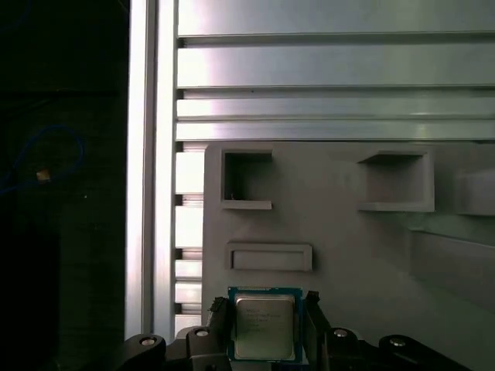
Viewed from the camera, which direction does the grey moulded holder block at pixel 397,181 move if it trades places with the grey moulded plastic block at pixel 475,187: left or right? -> right
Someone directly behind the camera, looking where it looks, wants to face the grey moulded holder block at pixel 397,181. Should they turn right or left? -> right
